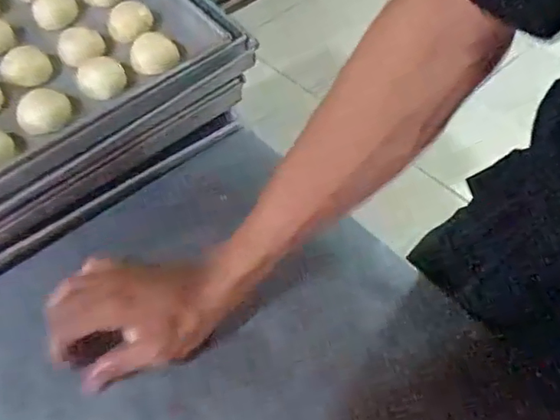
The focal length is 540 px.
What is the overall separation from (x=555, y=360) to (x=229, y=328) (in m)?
0.261

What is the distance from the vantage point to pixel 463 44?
1.045ft

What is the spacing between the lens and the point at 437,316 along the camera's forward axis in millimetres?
491

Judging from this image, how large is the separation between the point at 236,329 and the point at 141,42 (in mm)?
323

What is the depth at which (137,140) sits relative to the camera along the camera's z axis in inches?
22.16

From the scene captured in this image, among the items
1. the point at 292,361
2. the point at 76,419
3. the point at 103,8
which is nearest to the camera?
the point at 76,419

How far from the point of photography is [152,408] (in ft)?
1.455

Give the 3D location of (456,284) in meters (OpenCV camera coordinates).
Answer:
(0.164, 0.069, 0.508)

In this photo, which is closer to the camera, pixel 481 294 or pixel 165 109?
pixel 481 294

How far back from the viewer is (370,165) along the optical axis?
0.373 m

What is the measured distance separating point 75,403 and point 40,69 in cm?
35.3

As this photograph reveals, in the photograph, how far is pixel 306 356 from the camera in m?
0.483

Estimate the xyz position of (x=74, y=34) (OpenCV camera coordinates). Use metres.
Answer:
(-0.228, -0.195, 0.589)

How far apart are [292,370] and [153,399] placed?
121 millimetres

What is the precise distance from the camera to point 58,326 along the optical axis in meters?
0.428

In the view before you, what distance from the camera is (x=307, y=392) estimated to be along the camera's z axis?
466mm

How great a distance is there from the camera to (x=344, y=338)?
49.0cm

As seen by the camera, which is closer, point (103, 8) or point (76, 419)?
point (76, 419)

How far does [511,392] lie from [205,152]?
0.378 meters

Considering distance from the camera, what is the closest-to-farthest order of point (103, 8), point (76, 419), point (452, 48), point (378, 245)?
point (452, 48) < point (76, 419) < point (378, 245) < point (103, 8)

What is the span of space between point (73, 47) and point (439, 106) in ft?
1.373

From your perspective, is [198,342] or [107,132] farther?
[107,132]

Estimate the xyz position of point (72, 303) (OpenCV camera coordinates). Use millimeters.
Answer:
(-169, 76, 431)
